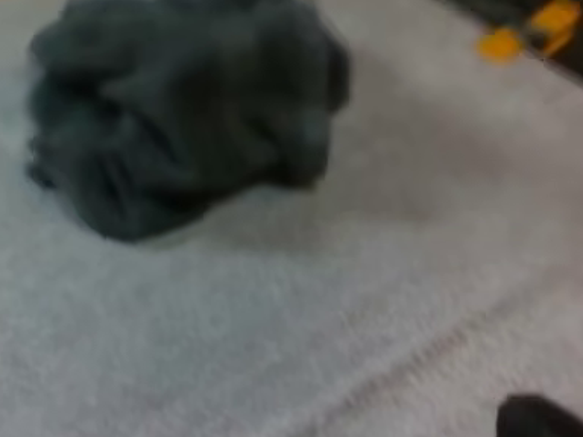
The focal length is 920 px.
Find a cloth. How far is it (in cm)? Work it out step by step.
Pixel: (176, 97)
Opposite edges: (38, 124), (347, 95)
Span in pixels = sqrt((347 - 38)^2 + (124 - 95)^2) = 310 px
Actual span ≈ 20.0 cm
Depth = focal length * actual span / span in pixels = 920 * 20.0 / 310 = 59.4 cm
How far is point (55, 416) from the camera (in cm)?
40.7
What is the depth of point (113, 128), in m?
0.564
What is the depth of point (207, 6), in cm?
60.9
